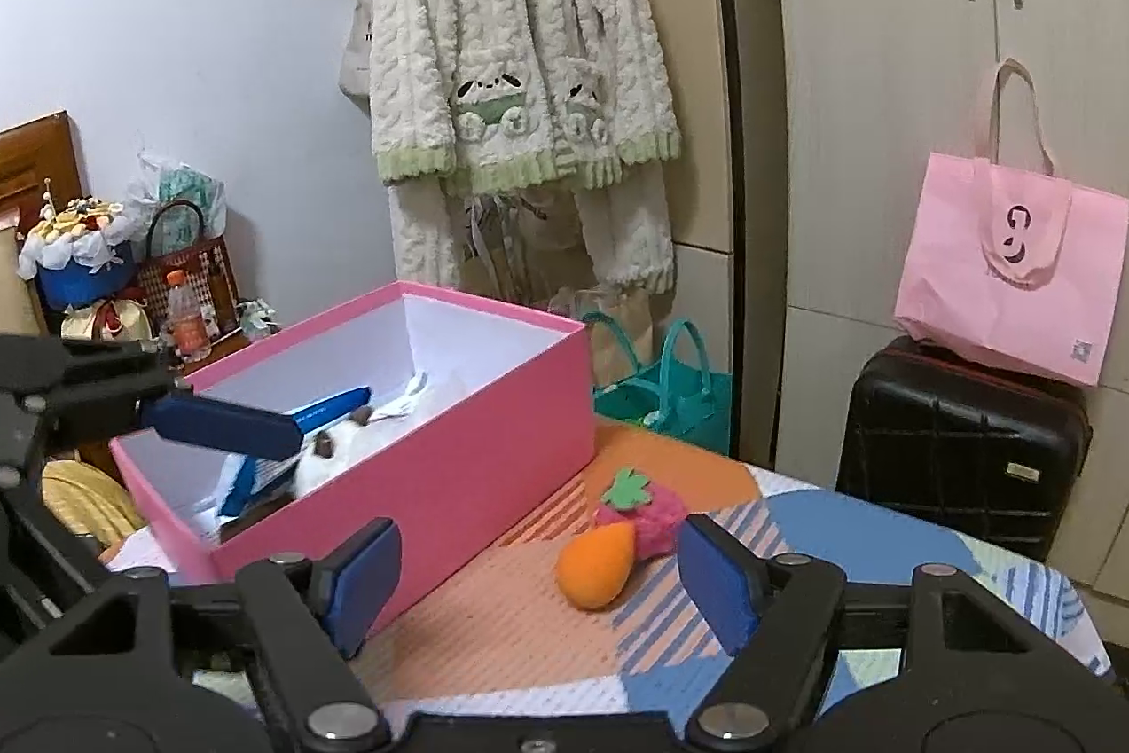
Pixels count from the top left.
Query: State whether the box @ 456,481 lies to the right or left of the teal bag @ 678,401 as seen in the image.
A) left
B) right
Result: A) left
Query: Is the box @ 456,481 a place that the fluffy white-green robe reaches by moving closer to the camera or farther from the camera?
A) closer
B) farther
Result: A) closer
Query: Is the width of the sponge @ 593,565 smaller than 9 cm?
A) Yes
B) No
Result: A) Yes
Query: does moving the box @ 456,481 to the teal bag @ 678,401 mean bringing it closer to the camera or farther from the camera?
A) closer
B) farther
Result: B) farther
Query: The fluffy white-green robe is the goal: which vertical direction on screen gets the teal bag @ 678,401 there?
A) up
B) down
Result: A) up
Query: Which way does the teal bag @ 678,401 have to go in the picture to reach the sponge? Up or down?
A) up
B) down
Result: B) down
Query: In the frame, which way do you look from the box @ 456,481 to find the fluffy white-green robe: down or up?
A) down
B) up
Result: B) up
